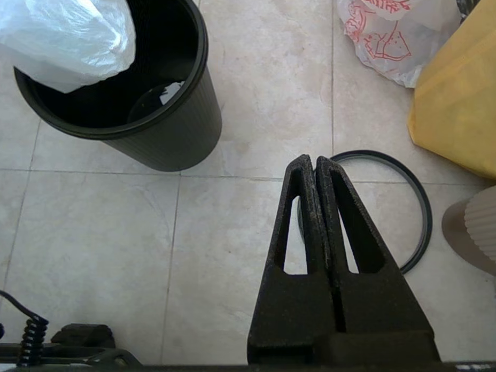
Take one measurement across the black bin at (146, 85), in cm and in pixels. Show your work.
Actual span ≈ 20.5 cm
Edge pixels: (79, 137), (207, 39)
Span in the image = √((207 − 79)² + (137 − 39)²) = 161 px
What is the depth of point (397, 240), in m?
0.653
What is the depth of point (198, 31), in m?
0.453
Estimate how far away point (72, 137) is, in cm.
69.3
